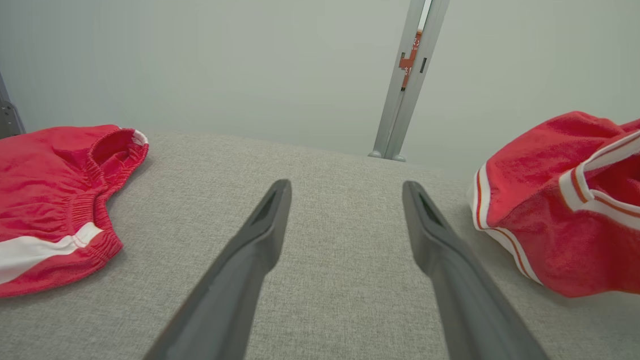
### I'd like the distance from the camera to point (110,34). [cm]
64.9 cm

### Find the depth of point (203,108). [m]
0.732 m

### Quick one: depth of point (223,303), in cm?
6.3 cm

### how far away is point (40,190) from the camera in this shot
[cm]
24.2 cm

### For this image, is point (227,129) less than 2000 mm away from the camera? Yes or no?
yes

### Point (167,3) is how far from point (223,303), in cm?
75.8 cm

